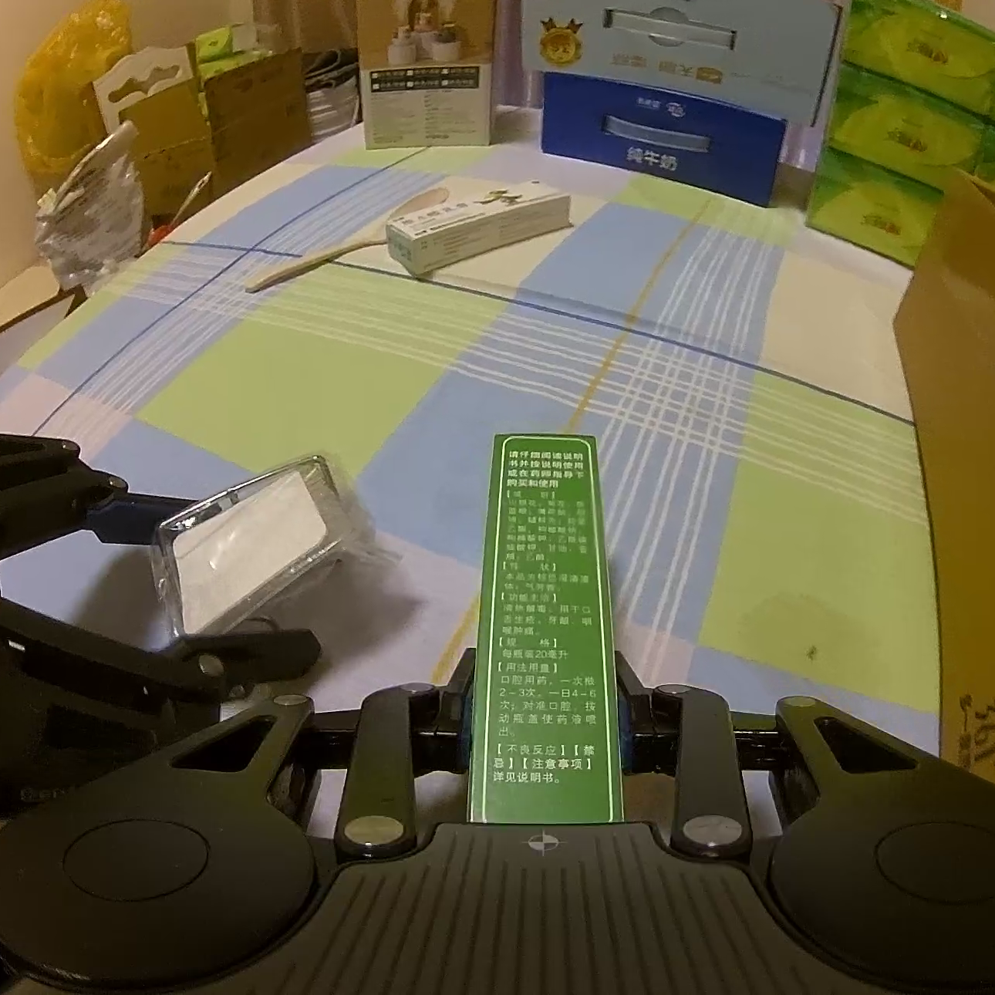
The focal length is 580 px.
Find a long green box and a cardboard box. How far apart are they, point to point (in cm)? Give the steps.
Long green box: at (545, 753), depth ~ 10.1 cm
Cardboard box: at (426, 49), depth ~ 40.6 cm
Gap across the image ~ 51.0 cm
Depth gap = 40.6 - 10.1 = 30.5 cm
Straight-line distance = sqrt(gap across the image**2 + depth gap**2) = sqrt(51.0**2 + 30.5**2) = 59.4 cm
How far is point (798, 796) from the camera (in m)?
0.07
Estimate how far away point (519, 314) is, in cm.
31.2
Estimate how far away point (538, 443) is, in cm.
14.8
